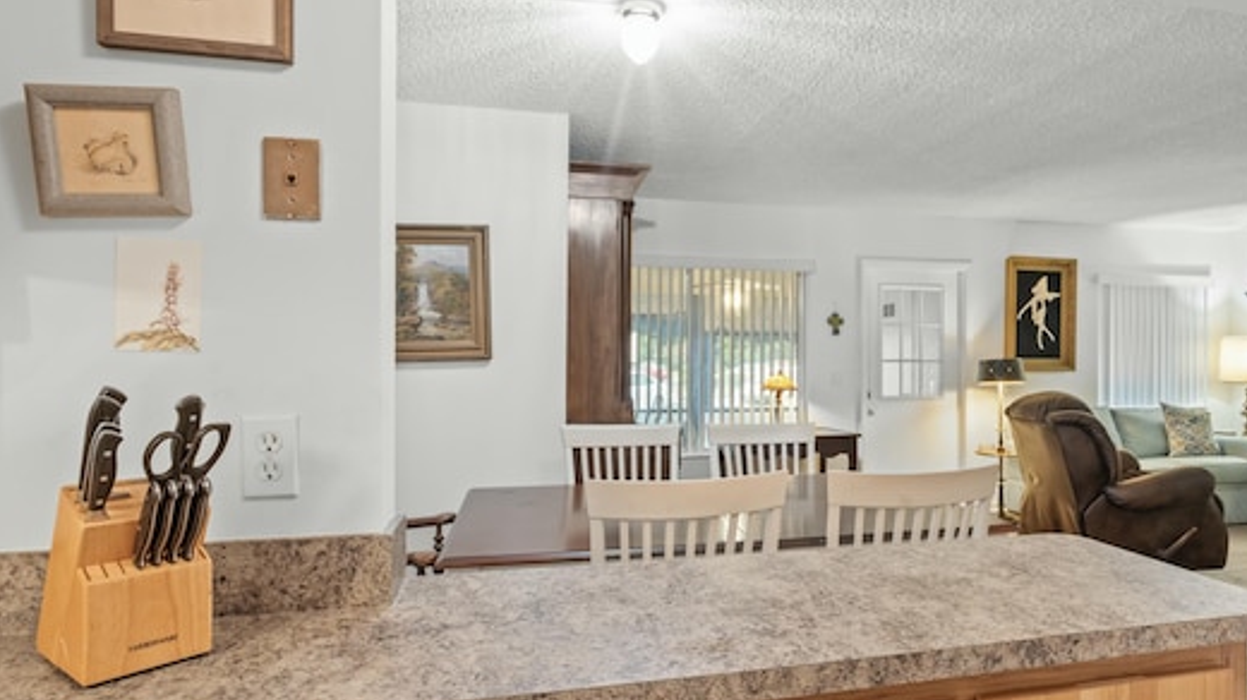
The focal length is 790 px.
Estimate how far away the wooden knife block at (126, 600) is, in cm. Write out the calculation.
Endpoints: (125, 480), (123, 677)
Physical span ≈ 22.6 cm
Span in pixels = √((125 - 123)² + (677 - 480)²) = 197 px
Distance = focal length · physical span / span in pixels = 790 · 22.6 / 197 = 90.6 cm
